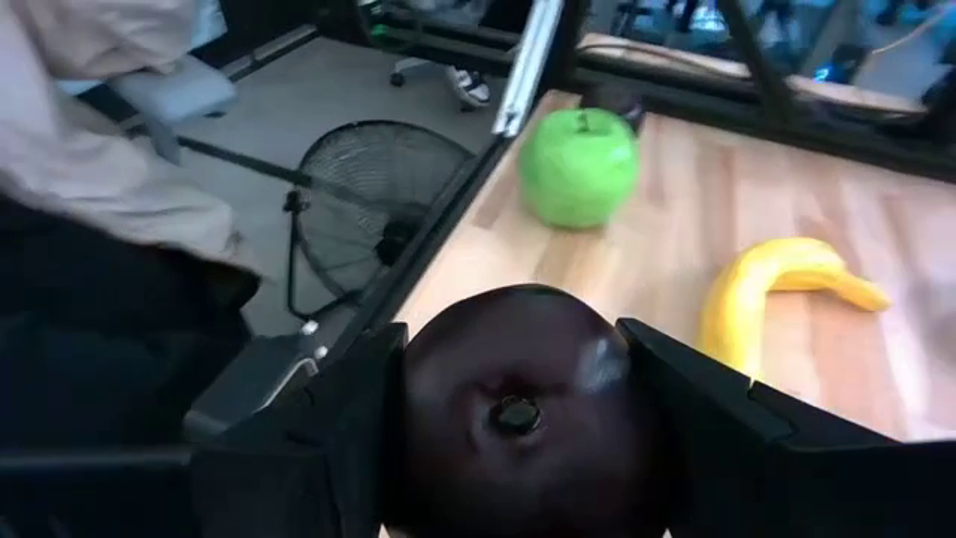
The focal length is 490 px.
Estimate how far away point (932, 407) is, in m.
0.258
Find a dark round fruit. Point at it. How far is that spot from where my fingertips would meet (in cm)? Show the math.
Where the fingertips would meet: pixel (522, 348), depth ≈ 10.9 cm
Dark round fruit: pixel (532, 447), depth ≈ 7.3 cm
Ahead = object depth - fingertip depth = 7.3 - 10.9 = -3.6 cm
Right of the fingertips ≈ -0.2 cm
Down from the fingertips ≈ 0.9 cm
Total distance = sqrt(ahead^2 + right^2 + down^2) = sqrt((-3.6)^2 + (-0.2)^2 + 0.9^2) = 3.7 cm
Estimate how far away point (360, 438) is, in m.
0.072
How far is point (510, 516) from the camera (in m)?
0.071
